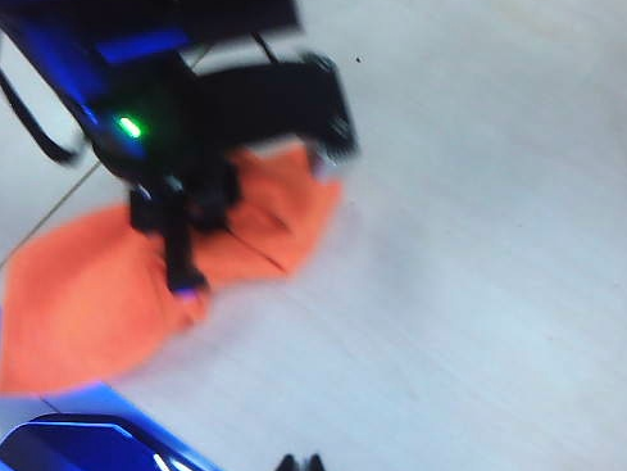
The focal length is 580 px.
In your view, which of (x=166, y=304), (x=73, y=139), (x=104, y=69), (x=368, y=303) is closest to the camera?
(x=104, y=69)

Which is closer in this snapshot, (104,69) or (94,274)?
(104,69)

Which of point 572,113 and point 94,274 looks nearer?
point 94,274

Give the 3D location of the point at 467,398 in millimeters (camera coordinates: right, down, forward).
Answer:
(97, 103, 364)

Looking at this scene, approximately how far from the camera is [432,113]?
43.7 cm

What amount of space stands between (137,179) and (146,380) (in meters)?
0.145

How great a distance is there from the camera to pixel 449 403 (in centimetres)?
36.3

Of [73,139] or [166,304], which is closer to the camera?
[166,304]

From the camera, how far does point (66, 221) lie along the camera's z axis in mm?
409

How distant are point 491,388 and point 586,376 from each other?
63 mm

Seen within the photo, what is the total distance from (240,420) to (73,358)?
104mm

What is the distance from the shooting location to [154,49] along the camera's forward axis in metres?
0.221

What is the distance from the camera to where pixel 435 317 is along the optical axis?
382mm

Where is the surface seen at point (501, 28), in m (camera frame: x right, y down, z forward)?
(0.152, -0.167, 0.463)

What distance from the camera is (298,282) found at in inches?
15.44

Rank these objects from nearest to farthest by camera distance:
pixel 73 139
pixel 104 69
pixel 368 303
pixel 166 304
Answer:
pixel 104 69 → pixel 166 304 → pixel 368 303 → pixel 73 139

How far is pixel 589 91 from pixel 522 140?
2.84 inches

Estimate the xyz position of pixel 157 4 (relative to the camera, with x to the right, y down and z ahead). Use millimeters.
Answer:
(-53, -79, 205)

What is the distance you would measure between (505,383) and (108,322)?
0.247 meters

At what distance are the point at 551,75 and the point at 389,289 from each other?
21.9cm

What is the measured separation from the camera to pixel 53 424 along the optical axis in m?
1.025

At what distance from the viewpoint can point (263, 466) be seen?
1.159 ft

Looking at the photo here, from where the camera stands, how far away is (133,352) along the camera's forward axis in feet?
1.173
